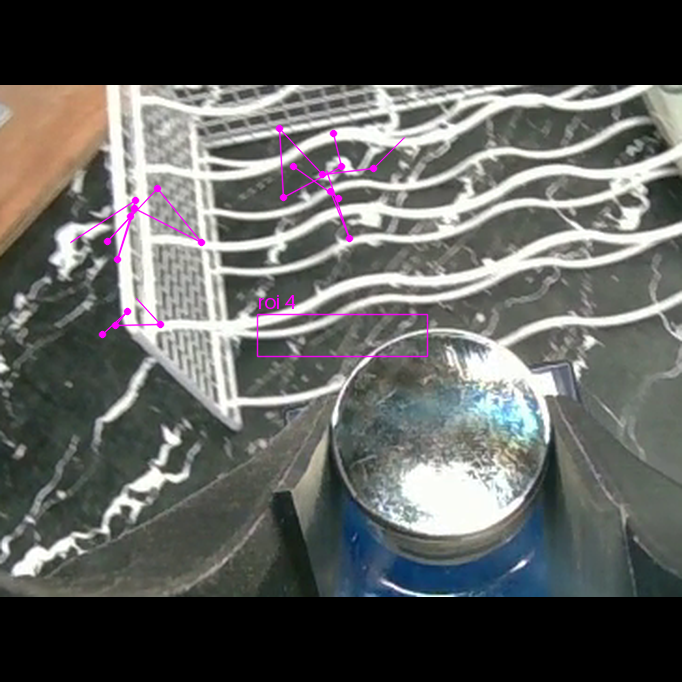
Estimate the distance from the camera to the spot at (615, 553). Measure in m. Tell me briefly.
0.079 meters or so.
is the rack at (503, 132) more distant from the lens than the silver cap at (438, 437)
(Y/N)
Y
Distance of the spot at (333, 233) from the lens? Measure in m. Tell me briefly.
0.502 meters from the camera.
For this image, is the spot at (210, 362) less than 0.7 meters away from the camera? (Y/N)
Y
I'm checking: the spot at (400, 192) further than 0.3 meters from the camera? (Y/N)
Y
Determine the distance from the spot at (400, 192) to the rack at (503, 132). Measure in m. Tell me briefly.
0.079 meters
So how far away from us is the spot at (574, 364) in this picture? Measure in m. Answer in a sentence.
The depth is 0.445 meters.
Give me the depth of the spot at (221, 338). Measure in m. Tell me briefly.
About 0.475 meters.
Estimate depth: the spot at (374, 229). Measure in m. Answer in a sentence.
It's about 0.500 meters away.
